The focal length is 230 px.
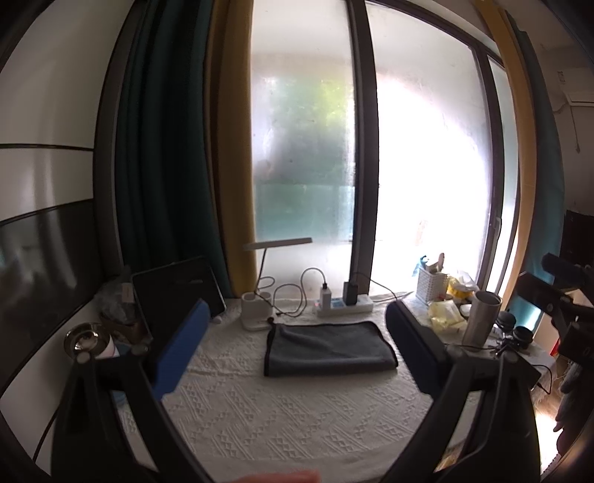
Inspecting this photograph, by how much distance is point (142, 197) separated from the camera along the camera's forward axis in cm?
57.5

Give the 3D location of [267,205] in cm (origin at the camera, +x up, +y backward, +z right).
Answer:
(12.5, -80.0, -9.6)

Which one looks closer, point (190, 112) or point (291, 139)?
point (190, 112)

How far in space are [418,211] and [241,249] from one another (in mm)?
713

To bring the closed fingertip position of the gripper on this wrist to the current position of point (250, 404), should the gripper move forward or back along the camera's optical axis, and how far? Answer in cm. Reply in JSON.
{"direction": "forward", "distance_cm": 21.2}

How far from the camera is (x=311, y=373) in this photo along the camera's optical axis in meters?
0.424

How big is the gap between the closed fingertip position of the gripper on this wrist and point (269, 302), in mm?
525

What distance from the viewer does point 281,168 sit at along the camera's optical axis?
0.771m

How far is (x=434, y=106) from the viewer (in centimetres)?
72.1

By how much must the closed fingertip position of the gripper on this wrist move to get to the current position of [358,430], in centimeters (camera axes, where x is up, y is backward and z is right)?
(-29.4, -15.0, 11.3)

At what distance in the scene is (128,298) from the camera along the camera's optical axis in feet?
1.471

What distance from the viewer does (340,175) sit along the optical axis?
79.9 centimetres

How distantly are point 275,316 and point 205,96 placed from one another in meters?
0.652

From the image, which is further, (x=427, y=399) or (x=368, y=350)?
(x=368, y=350)

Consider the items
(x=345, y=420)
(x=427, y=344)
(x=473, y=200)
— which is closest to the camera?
(x=427, y=344)

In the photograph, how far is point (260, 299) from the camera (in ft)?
2.040

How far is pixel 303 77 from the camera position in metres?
0.685

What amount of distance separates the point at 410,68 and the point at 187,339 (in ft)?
3.655

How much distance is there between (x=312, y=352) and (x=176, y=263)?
16.80 inches

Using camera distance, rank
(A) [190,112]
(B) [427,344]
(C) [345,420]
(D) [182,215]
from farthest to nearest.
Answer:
(D) [182,215] > (A) [190,112] > (C) [345,420] > (B) [427,344]

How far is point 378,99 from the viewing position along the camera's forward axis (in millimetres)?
700

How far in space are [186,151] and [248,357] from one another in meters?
0.548

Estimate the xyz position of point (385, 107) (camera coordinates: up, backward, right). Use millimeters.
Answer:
(509, -711, 348)

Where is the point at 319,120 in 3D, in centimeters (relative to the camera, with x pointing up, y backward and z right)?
(43.2, -73.7, 9.2)

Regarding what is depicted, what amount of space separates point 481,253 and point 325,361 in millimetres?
1119

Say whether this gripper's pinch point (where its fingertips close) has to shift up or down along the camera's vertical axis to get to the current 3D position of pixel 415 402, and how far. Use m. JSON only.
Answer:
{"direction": "down", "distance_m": 0.287}

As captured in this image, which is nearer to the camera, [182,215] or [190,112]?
[190,112]
